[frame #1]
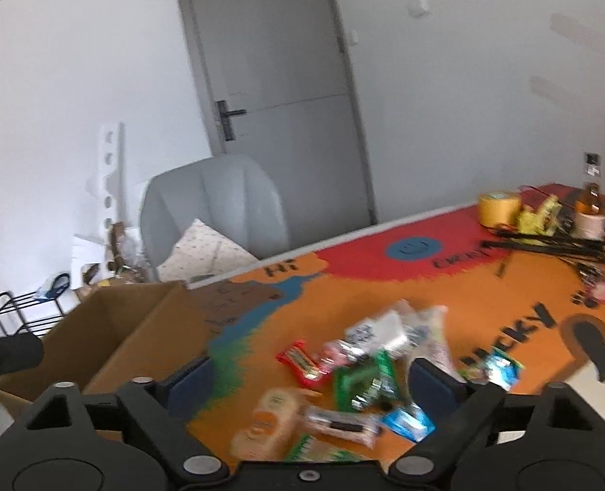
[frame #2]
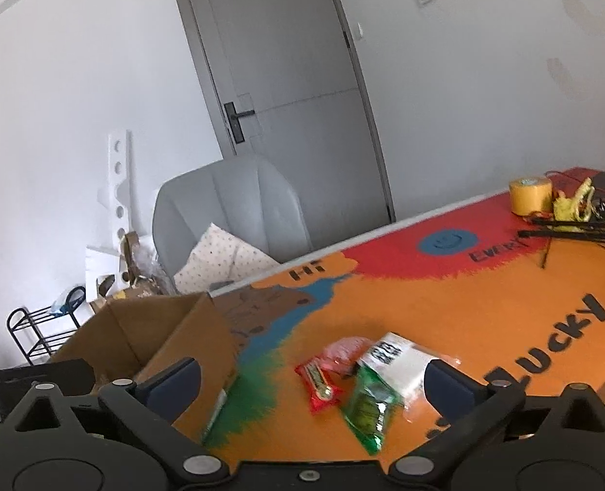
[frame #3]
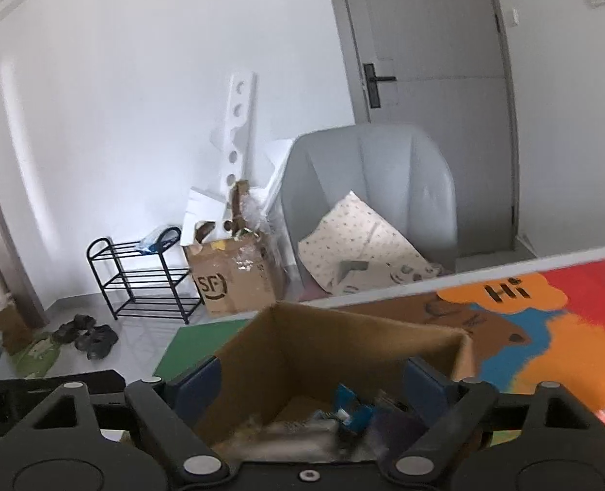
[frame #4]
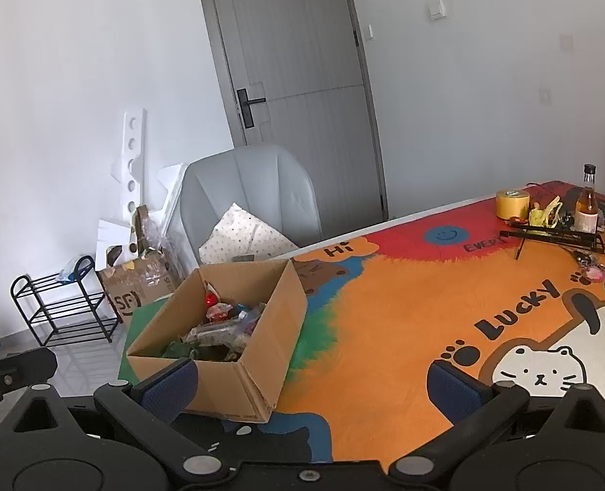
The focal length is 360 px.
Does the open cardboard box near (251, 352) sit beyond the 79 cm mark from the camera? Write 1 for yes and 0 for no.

0

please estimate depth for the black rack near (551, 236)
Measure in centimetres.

Roughly 56.9 cm from the viewpoint.

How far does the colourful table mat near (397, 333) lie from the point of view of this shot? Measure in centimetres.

That's 46.0 cm.

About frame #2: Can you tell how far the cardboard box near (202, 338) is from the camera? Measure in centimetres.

30.3 cm, roughly.

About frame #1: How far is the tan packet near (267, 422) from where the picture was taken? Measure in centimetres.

Its depth is about 26.7 cm.

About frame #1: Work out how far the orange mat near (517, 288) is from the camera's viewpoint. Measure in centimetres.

39.3 cm or so.

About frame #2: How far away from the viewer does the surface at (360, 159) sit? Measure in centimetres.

It's about 205.0 cm away.

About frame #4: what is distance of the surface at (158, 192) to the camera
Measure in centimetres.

Around 192.2 cm.

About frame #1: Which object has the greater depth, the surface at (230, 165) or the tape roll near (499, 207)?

The surface at (230, 165).

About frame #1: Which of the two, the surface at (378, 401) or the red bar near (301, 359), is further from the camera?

The red bar near (301, 359) is the more distant one.

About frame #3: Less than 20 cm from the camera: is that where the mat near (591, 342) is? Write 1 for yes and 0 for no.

0

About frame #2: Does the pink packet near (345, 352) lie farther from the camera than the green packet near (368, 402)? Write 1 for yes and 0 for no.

1

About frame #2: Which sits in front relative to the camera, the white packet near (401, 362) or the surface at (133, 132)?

It looks like the white packet near (401, 362) is nearer.

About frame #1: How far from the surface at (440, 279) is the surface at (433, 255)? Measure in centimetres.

About 8.0 cm.

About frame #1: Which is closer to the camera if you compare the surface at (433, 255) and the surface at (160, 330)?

Going with the surface at (160, 330).

